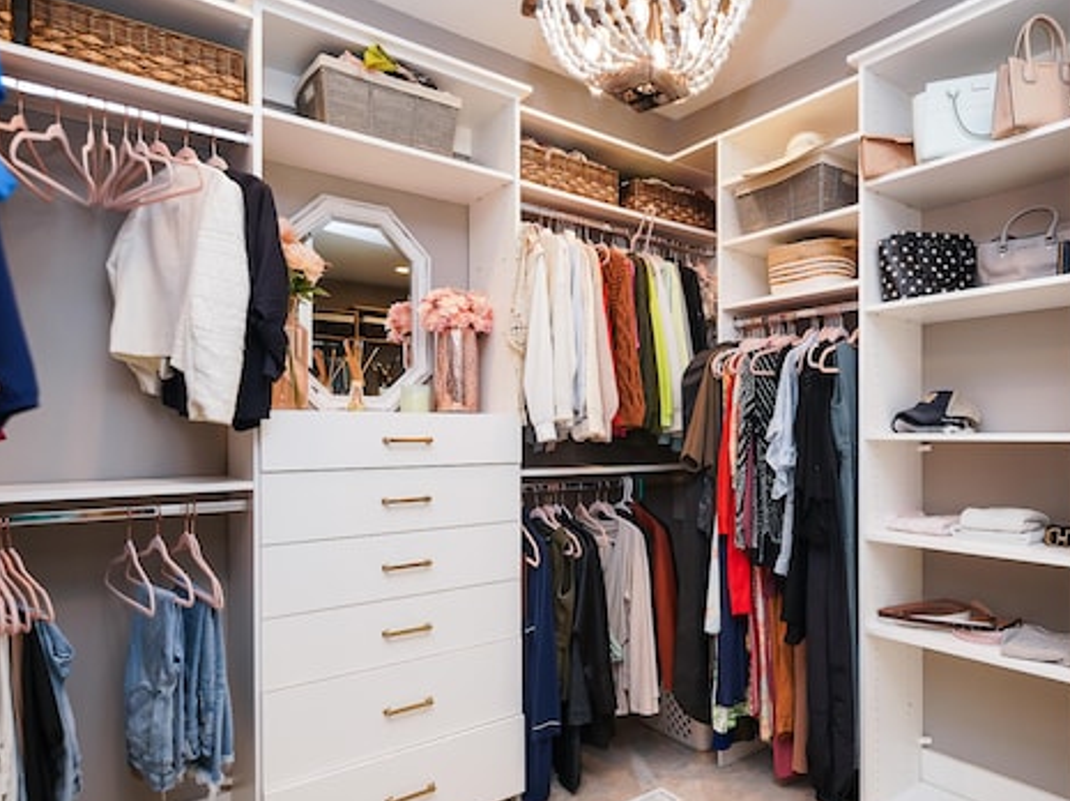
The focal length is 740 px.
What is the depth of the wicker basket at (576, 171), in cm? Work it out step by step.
Edge pixels: (520, 157), (620, 185)
Physical size ≈ 37.4 cm
Size in the image = √((620 − 520)² + (185 − 157)²) = 104 px
Distance = focal length × physical size ÷ size in the image = 740 × 37.4 ÷ 104 = 266.1 cm
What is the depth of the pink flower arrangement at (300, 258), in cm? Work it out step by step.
Edge pixels: (284, 217), (301, 298)
Physical size ≈ 23.4 cm
Size in the image = √((301 − 284)² + (298 − 217)²) = 83 px
Distance = focal length × physical size ÷ size in the image = 740 × 23.4 ÷ 83 = 208.6 cm
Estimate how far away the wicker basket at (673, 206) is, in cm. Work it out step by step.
Edge pixels: (621, 188), (715, 214)
Physical size ≈ 38.7 cm
Size in the image = √((715 − 621)² + (214 − 188)²) = 98 px
Distance = focal length × physical size ÷ size in the image = 740 × 38.7 ÷ 98 = 292.2 cm
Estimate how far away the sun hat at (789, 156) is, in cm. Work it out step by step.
Edge pixels: (743, 179), (821, 133)
Physical size ≈ 30.4 cm
Size in the image = √((821 − 743)² + (179 − 133)²) = 91 px
Distance = focal length × physical size ÷ size in the image = 740 × 30.4 ÷ 91 = 247.2 cm
